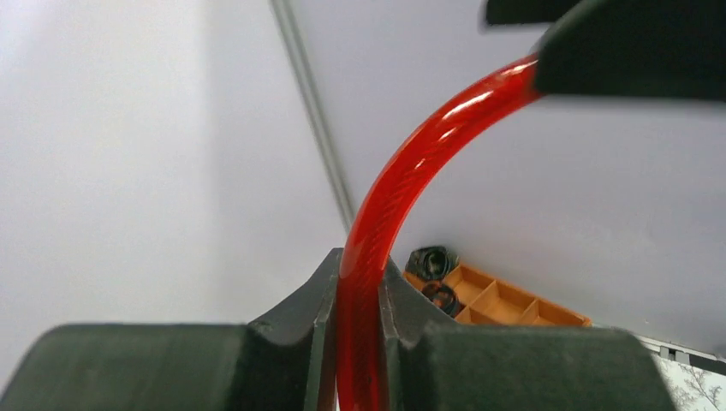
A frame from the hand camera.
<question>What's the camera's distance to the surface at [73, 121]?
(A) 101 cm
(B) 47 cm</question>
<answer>(B) 47 cm</answer>
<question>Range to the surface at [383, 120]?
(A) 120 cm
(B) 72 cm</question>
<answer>(B) 72 cm</answer>
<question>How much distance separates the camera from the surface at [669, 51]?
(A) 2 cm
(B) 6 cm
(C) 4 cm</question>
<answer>(B) 6 cm</answer>
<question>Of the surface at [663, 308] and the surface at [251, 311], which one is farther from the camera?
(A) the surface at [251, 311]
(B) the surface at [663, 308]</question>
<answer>(A) the surface at [251, 311]</answer>
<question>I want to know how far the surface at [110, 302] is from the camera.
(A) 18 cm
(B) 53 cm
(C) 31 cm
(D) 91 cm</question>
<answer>(B) 53 cm</answer>
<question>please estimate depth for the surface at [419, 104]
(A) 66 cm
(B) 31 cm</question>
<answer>(A) 66 cm</answer>
